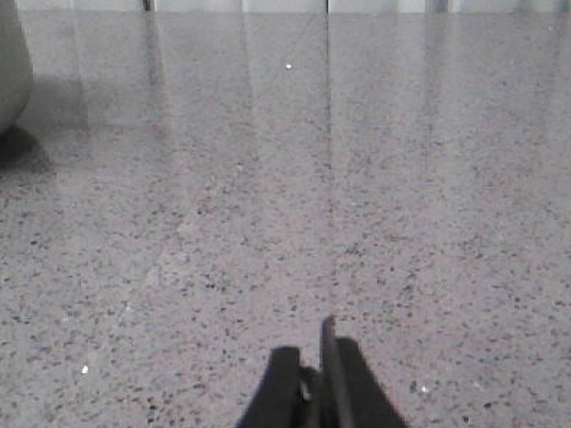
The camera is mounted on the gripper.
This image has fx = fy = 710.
- In this picture, how far from the camera is pixel 256,407? No need to be exact.
- 9 centimetres
- Let me check the distance from pixel 16,422 to pixel 547,346. No need to be exact.
- 18 centimetres
- depth from camera for pixel 16,422
No need to be exact.
- 23 centimetres
- Check if pixel 547,346 is closer to camera than pixel 39,162.
- yes
- So how far away from us is pixel 84,10 in this picture? No need to be exact.
- 79 centimetres
